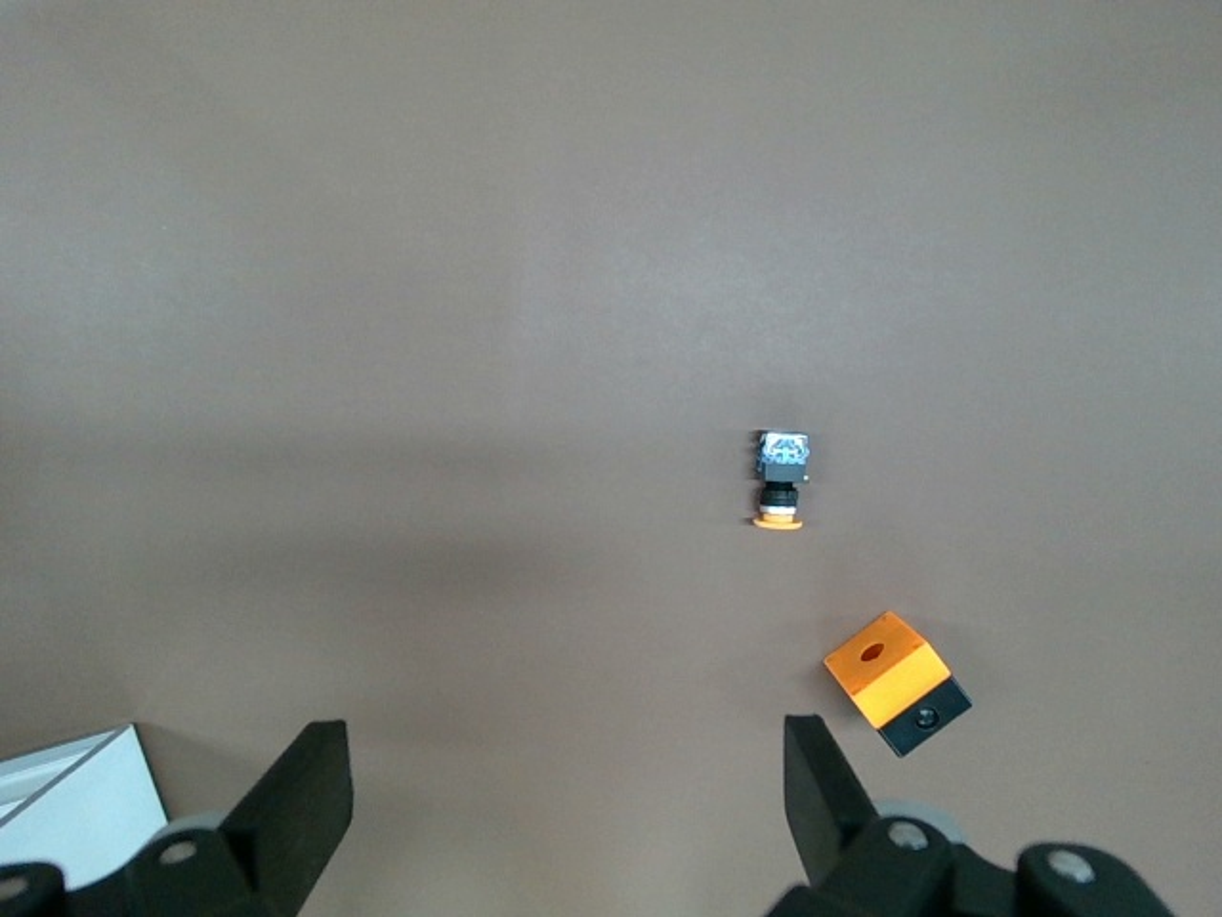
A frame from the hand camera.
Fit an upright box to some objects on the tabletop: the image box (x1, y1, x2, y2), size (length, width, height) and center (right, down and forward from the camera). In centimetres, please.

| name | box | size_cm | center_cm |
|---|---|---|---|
| orange and black block | [825, 611, 972, 757] | [7.3, 7.2, 7.5] | [22.4, 17.5, 58.8] |

